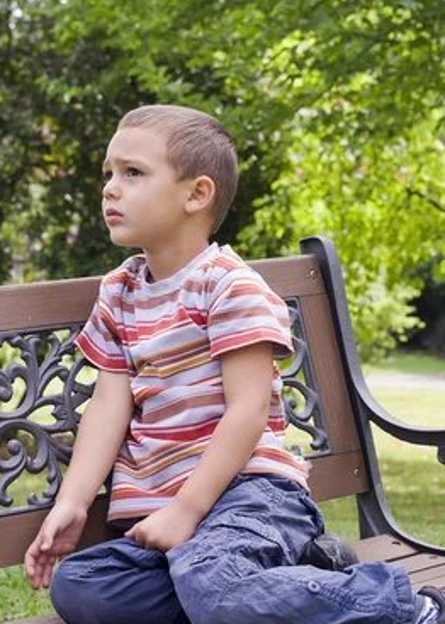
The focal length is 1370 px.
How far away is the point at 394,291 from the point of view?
44.3 ft

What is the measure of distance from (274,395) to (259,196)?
952 cm

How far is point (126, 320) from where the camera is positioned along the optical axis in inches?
115

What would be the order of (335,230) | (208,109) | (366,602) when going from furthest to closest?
(335,230), (208,109), (366,602)

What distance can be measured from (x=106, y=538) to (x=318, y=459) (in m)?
0.62

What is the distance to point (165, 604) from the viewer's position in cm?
263

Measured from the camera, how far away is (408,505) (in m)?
9.78

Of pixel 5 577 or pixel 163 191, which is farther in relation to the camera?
pixel 5 577

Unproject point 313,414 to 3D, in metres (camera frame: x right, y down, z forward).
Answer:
(0.23, 0.25, 3.40)

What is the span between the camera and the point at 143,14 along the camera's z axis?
10531 millimetres

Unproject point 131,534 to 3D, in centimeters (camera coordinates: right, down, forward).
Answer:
(-18, 44, 270)

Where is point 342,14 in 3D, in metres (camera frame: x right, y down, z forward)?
(0.80, -1.98, 9.27)

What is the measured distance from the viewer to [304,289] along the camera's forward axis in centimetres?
347

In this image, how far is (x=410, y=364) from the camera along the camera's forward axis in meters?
26.4

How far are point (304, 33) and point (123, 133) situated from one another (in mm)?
6751

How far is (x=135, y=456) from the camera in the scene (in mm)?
2868

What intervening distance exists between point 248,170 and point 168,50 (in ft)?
6.62

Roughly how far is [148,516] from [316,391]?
78 centimetres

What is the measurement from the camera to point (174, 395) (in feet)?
9.32

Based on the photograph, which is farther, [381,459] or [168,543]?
[381,459]

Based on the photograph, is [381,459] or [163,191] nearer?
[163,191]

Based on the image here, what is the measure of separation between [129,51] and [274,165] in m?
1.63

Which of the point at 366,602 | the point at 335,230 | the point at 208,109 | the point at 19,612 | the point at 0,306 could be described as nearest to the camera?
the point at 366,602
